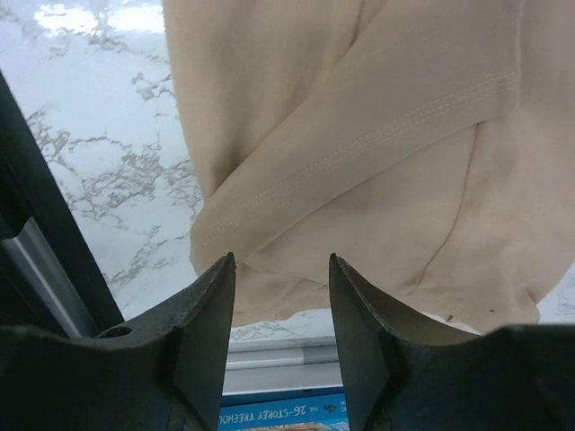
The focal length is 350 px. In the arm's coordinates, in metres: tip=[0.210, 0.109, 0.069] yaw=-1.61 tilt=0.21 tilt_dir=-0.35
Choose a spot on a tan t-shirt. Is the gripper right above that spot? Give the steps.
Tan t-shirt: at (392, 135)
Where the gripper would land: (277, 217)
Error right in the picture ≈ 0.053 m
Error up in the picture ≈ 0.039 m
Picture right, in the arm's axes = (cos(yaw), sin(yaw)) = (cos(-1.61), sin(-1.61)) = (-0.039, -0.999)
Picture up, in the arm's axes = (-sin(yaw), cos(yaw)) = (0.999, -0.039)
Move = error right · picture right + error up · picture up = 0.053 · (-0.039, -0.999) + 0.039 · (0.999, -0.039) = (0.037, -0.054) m
New position = tip + move = (0.210, 0.109) + (0.037, -0.054) = (0.247, 0.055) m
Length of the move = √(0.037² + (-0.054)²) = 0.065 m
Lined up (within 0.02 m)? 0.065 ≥ 0.02, so no
